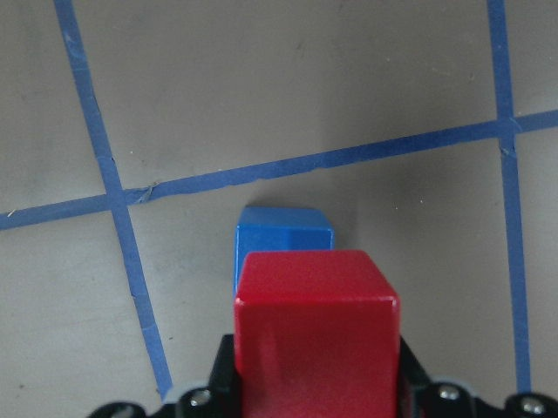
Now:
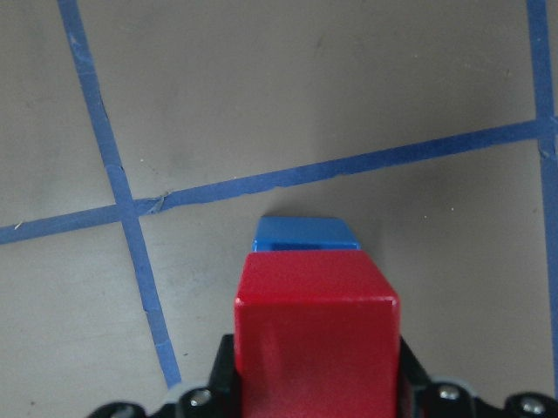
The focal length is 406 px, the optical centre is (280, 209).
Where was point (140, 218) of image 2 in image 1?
[129, 207]
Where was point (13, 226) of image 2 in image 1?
[6, 214]
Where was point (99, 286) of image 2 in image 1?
[89, 272]
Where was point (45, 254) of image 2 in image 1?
[37, 241]
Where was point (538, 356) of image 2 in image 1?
[500, 339]
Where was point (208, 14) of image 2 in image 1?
[196, 16]
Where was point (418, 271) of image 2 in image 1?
[390, 259]
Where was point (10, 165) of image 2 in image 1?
[5, 155]
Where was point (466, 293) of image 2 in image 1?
[434, 280]
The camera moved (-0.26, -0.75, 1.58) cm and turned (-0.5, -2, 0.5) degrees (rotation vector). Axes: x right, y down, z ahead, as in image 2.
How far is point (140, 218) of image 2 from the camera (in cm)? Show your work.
In image 1: (129, 207)
Lens distortion: small
With the camera's turn undone = (129, 207) rotated by (0.5, 2, -0.5) degrees = (145, 205)
Parallax in y = 205 - 218 = -13 px
Pixels from centre = 205 - 209 = -4 px
Depth = (focal length × move down - pixels from centre × move ahead) / parallax = (406 × (-0.75) - (-4) × 1.58) / (-13) = (-304.5 - (-6.32)) / (-13) = -298.18 / (-13) = 22.9 cm
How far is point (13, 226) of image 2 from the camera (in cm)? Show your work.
In image 1: (6, 214)
Lens distortion: small
With the camera's turn undone = (6, 214) rotated by (0.5, 2, -0.5) degrees = (26, 213)
Parallax in x = 26 - 13 = 13 px
Pixels from centre = 26 - 280 = -254 px
Depth = (focal length × move right - pixels from centre × move ahead) / parallax = (406 × (-0.26) - (-254) × 1.58) / 13 = (-105.56 - (-401.32)) / 13 = 295.76 / 13 = 22.8 cm
